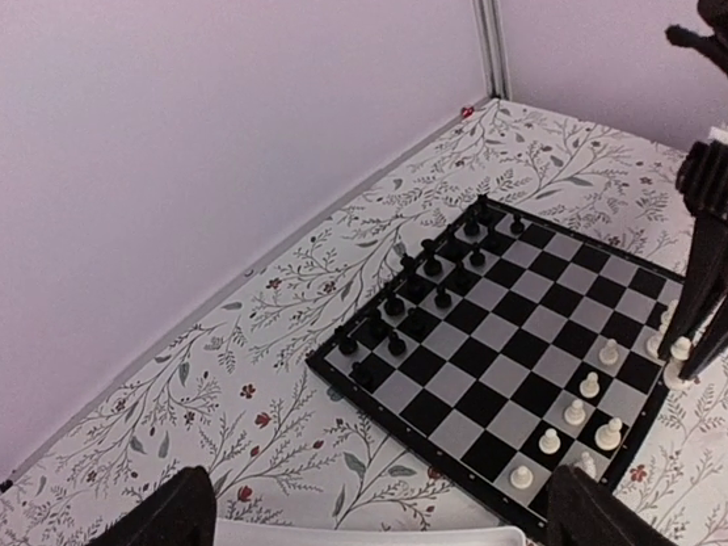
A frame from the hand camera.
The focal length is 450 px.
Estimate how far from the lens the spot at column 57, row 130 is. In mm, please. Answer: about 359 mm
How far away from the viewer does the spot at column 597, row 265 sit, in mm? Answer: about 395 mm
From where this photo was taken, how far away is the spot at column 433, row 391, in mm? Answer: about 356 mm
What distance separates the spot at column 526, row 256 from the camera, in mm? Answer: about 427 mm
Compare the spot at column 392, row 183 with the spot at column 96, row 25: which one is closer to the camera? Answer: the spot at column 96, row 25
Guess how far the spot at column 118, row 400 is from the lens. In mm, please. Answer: about 462 mm
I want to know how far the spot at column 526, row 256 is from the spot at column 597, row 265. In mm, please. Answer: about 73 mm
